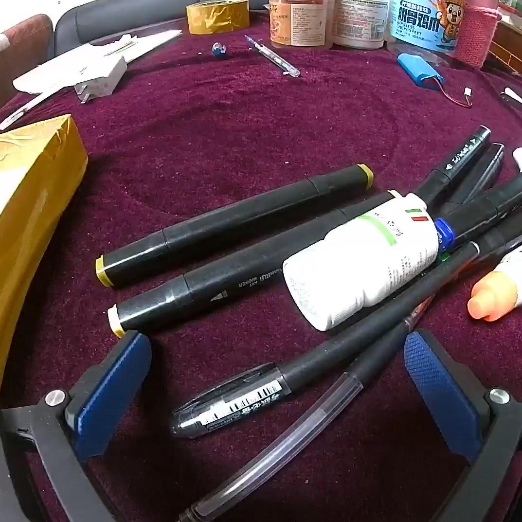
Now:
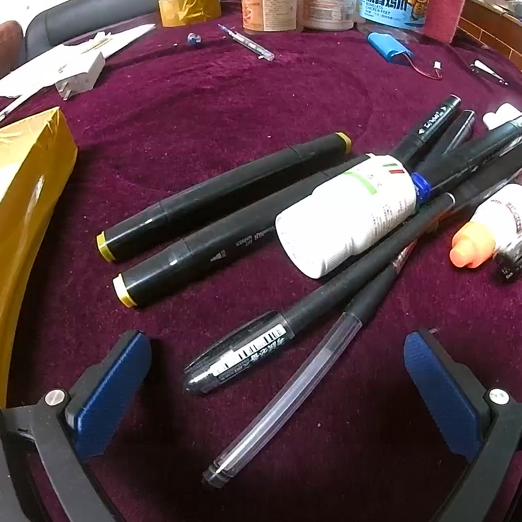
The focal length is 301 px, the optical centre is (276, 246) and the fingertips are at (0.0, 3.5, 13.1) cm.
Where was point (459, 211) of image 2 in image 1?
[483, 261]
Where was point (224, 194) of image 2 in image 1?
[232, 227]
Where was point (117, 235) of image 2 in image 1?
[116, 261]
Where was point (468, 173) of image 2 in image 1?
[496, 221]
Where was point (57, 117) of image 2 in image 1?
[68, 126]
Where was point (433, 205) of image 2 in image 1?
[456, 256]
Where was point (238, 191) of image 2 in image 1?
[248, 224]
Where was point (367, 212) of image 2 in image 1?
[383, 264]
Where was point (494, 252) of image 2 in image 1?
[515, 305]
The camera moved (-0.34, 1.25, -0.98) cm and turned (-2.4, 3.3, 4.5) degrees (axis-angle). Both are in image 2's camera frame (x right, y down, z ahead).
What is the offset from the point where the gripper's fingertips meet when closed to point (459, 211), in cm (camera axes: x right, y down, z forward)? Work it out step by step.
In image 1: (483, 261)
Lens distortion: too large to triangulate
Estimated depth ~ 13.2 cm
Right of the camera ~ 9.3 cm
Down from the camera ~ -1.7 cm
From the fingertips = (right, down, depth) - fingertips = (9.3, -1.7, 13.2) - (0.0, 3.5, 13.1) = (9.3, -5.2, 0.1) cm
If I closed now, would that point be between the fingertips? no
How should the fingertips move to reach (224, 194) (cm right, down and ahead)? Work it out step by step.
In image 1: (232, 227)
Lens distortion: small
Corrected for the turn = (232, 227) rotated by (2.4, -3.3, -4.5) degrees = (212, 218)
Shift in y = 218 - 194 = 24 px
Pixels from centre = 218 - 246 = -28 px
Depth = (focal length * move down - pixels from centre * move ahead) / shift = (301 * 1.25 - (-28) * (-0.98)) / 24 = (376.25 - 27.44) / 24 = 348.81 / 24 = 14.5 cm
Right of the camera = (x - centre x) * depth / focal length = (224 - 276) * 14.5 / 301 = -2.5 cm
Down from the camera = (y - centre y) * depth / focal length = (194 - 246) * 14.5 / 301 = -2.5 cm
From the fingertips = (right, down, depth) - fingertips = (-2.5, -2.5, 14.5) - (0.0, 3.5, 13.1) = (-2.5, -6.0, 1.4) cm
If I closed now, would that point be between the fingertips? no
